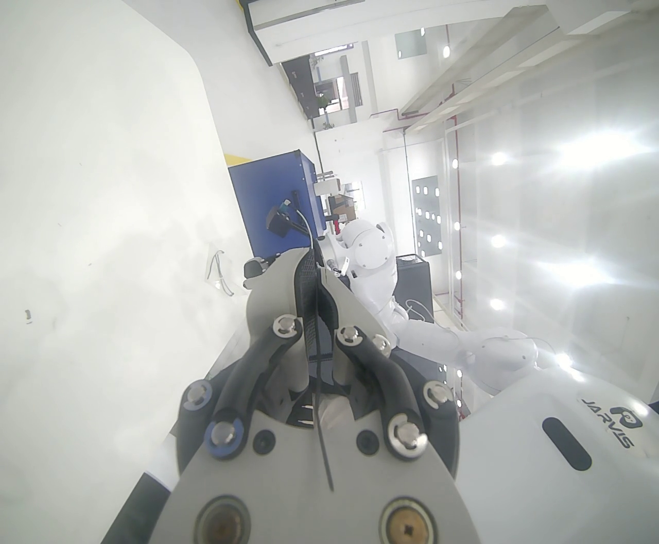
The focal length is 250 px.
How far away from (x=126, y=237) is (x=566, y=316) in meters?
5.267

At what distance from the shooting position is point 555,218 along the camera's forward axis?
351.2cm

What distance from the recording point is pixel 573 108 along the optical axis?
2931 millimetres

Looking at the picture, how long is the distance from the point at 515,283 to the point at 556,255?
0.924m

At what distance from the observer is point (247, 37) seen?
3.334 meters

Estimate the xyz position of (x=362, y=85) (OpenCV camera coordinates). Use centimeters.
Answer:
(99.9, -438.1, 563.8)

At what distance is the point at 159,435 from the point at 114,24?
1.866 ft

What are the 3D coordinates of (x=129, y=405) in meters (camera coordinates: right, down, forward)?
(-0.215, 0.151, 0.263)

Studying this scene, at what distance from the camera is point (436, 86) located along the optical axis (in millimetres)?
5211

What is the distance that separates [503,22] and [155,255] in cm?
575.1

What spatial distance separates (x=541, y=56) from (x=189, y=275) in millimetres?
5319

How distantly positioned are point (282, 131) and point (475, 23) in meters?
3.827

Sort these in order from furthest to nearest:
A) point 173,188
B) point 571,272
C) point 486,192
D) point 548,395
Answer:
1. point 486,192
2. point 571,272
3. point 173,188
4. point 548,395

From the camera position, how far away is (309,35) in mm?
3654

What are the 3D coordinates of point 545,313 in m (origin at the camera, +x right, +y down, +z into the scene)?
(3.741, 0.699, 3.898)

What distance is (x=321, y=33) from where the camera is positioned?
363.4cm

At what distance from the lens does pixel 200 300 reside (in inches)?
16.91

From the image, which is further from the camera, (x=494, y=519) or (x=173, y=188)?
(x=173, y=188)

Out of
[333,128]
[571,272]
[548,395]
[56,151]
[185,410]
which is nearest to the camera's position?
[185,410]

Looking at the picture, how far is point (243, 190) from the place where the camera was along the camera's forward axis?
0.935 meters

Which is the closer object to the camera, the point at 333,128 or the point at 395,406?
the point at 395,406

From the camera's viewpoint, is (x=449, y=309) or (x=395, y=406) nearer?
(x=395, y=406)

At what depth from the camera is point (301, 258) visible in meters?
0.130
